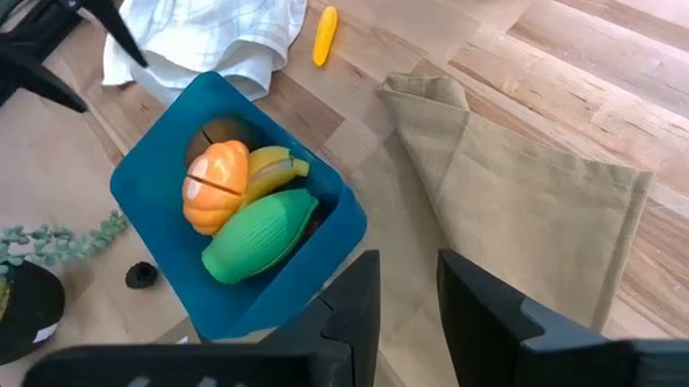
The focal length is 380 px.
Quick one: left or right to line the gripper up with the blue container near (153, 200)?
Left.
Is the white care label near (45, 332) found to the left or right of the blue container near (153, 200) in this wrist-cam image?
Left.
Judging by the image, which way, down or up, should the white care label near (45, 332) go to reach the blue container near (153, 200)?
Up.
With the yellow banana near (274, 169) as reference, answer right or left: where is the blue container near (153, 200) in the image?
Left.
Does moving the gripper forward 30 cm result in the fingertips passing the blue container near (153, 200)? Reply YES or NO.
YES.
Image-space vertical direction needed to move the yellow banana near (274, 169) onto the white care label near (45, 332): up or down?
Down.
